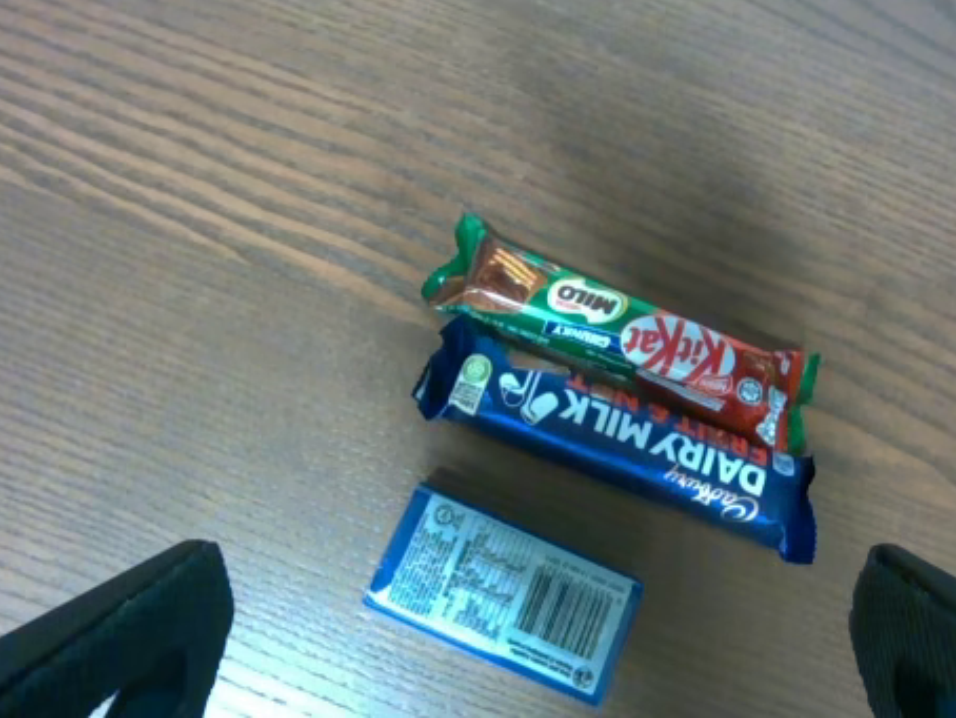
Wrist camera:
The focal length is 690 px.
If the centre marker had to be moved to sit on the KitKat bar @ x=738, y=384, should the marker go right or left?
a: left
b: right
b
Judged from the camera's view, is the sentence 'the KitKat bar @ x=738, y=384 is not on the gripper's left' false or true?
a: true
b: false
a
